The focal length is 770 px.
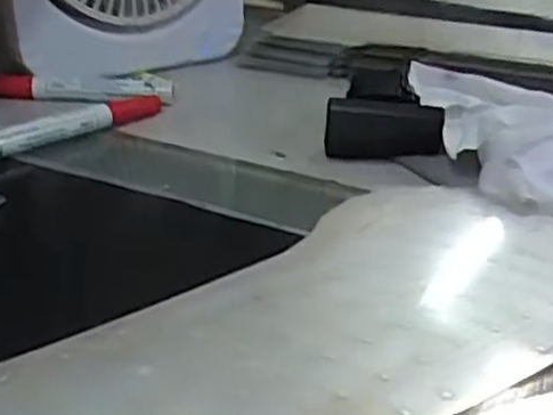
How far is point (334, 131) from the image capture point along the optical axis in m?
0.47

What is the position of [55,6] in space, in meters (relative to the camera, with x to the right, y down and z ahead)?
(-0.157, -0.143, 0.547)

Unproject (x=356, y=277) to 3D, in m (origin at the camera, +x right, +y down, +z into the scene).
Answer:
(0.034, 0.030, 0.326)

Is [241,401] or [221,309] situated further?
[221,309]

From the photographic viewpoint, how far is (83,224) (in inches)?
18.91

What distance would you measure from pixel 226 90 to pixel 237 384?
0.37 meters

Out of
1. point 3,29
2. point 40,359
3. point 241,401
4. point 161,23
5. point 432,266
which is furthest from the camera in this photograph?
point 161,23

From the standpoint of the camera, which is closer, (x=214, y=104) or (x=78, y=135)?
(x=78, y=135)

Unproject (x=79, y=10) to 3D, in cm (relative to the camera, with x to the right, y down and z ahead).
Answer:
(-14.2, -14.2, 55.4)

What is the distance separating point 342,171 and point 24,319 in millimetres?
251

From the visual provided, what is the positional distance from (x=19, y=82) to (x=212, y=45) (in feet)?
0.53

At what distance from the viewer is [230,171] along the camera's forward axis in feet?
1.46

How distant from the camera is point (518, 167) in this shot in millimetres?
408

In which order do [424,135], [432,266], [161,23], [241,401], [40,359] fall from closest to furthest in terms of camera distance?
[241,401]
[40,359]
[432,266]
[424,135]
[161,23]

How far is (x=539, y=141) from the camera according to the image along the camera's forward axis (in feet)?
1.37

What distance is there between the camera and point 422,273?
331 mm

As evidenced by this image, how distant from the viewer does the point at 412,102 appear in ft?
1.52

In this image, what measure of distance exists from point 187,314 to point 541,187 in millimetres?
205

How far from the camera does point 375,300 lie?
1.016 ft

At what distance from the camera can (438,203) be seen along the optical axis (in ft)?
1.31

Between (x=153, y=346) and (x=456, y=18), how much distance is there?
1.672 feet

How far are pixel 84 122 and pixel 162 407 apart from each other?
0.27 meters

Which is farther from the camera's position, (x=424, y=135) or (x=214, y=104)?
(x=214, y=104)
